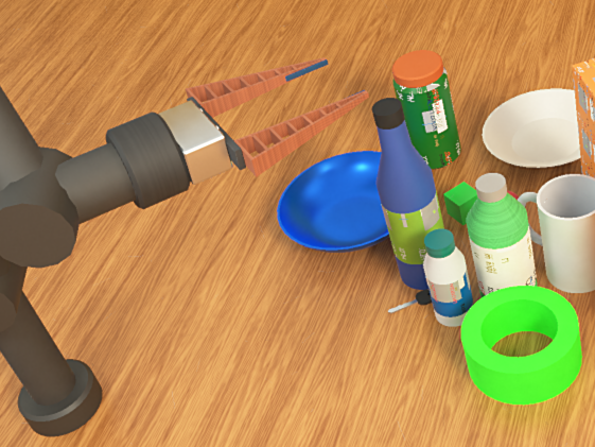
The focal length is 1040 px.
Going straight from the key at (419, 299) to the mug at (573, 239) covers 188 mm.
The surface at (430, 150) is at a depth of 1276 mm.
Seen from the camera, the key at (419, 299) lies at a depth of 1138 mm.
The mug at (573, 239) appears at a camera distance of 1039 mm.
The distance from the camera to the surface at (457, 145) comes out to 1293 mm.
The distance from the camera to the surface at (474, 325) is 1031 mm.
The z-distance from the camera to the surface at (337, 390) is 1078 mm.
